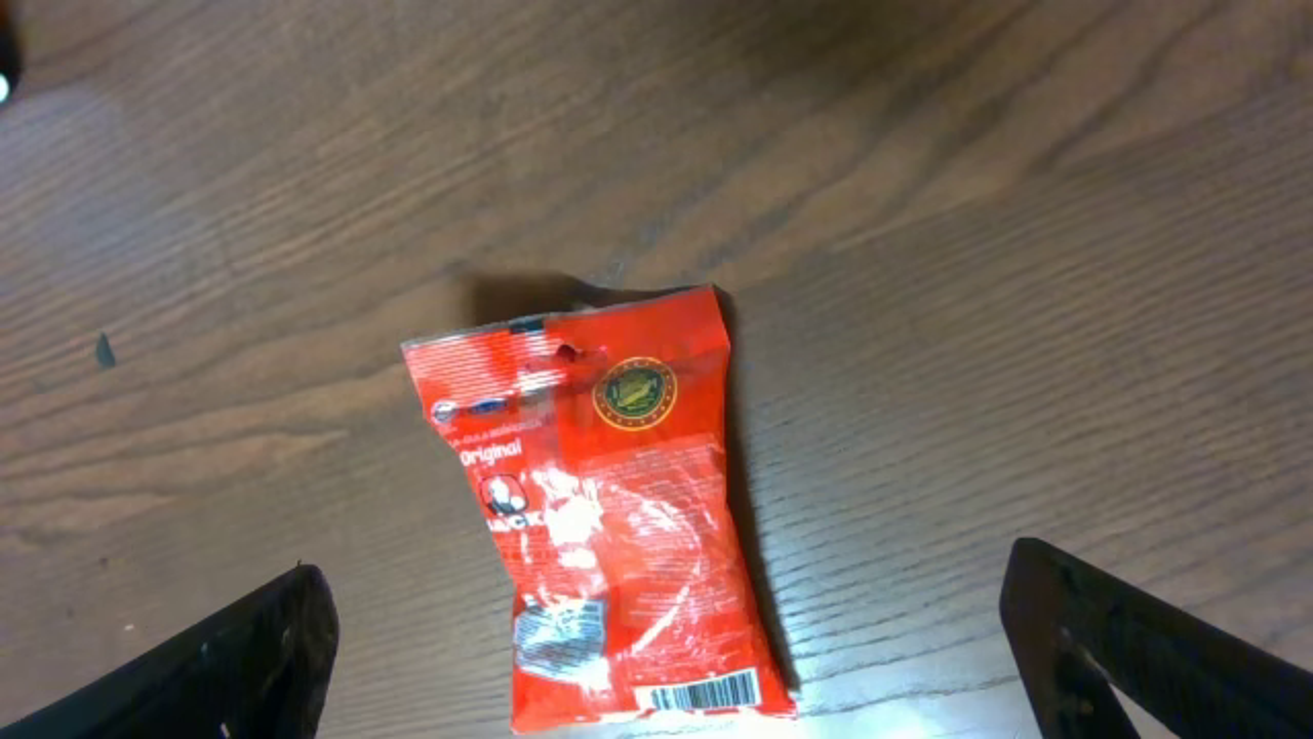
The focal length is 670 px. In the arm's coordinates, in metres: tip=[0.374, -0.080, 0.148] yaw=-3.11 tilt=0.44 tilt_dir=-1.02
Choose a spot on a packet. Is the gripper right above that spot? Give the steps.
Packet: at (571, 399)
Where the gripper would land: (748, 441)
Error right in the image ≈ -0.059 m
Error up in the image ≈ 0.016 m
Image right, in the arm's axes = (cos(yaw), sin(yaw)) = (cos(-3.11), sin(-3.11)) = (-1.000, -0.032)
Image up, in the arm's axes = (-sin(yaw), cos(yaw)) = (0.032, -1.000)
Move = error right × image right + error up × image up = -0.059 × (-1.000, -0.032) + 0.016 × (0.032, -1.000) = (0.060, -0.014) m
Target = tip + move = (0.374, -0.080) + (0.060, -0.014) = (0.434, -0.094) m
Length of the move = √(0.060² + (-0.014)²) = 0.062 m
Lined up (within 0.02 m)? 0.062 ≥ 0.02, so no
